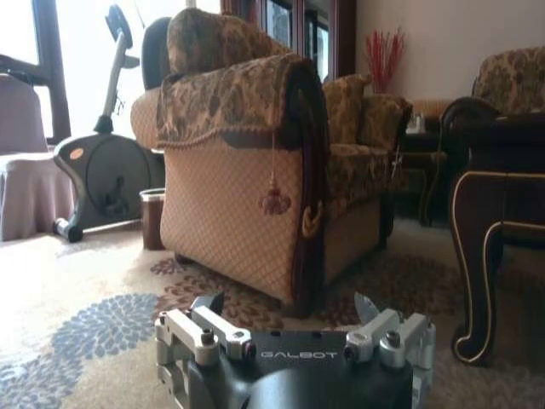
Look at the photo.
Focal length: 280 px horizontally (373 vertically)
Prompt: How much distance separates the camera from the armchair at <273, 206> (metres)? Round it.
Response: Roughly 0.78m.

